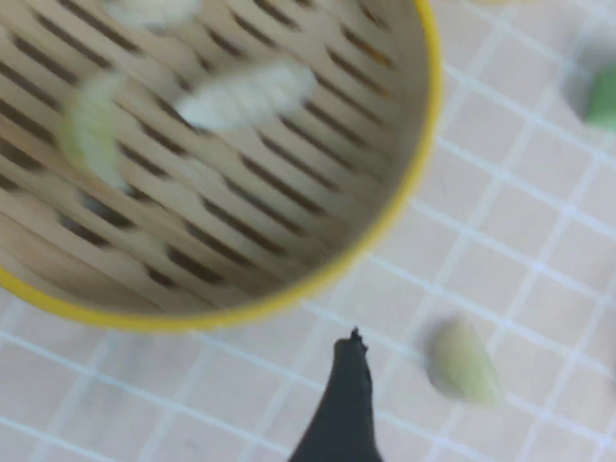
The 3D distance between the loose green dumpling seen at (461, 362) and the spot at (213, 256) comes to 15 cm.
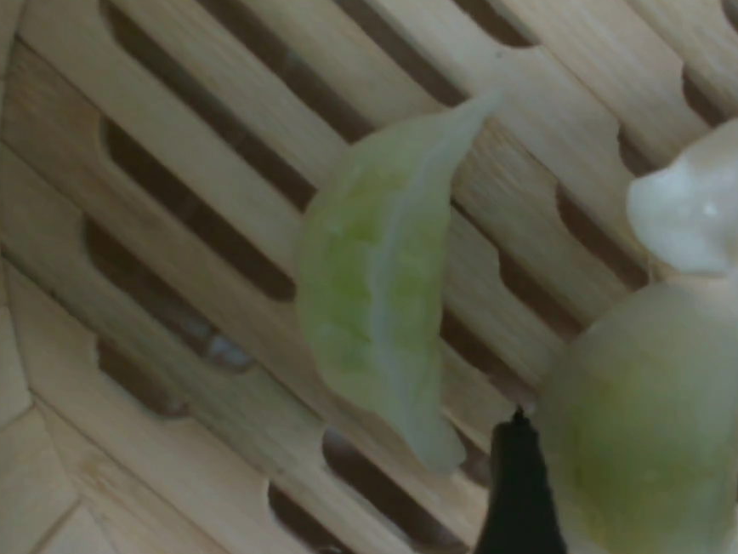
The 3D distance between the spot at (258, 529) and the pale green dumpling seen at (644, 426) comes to 7 cm.
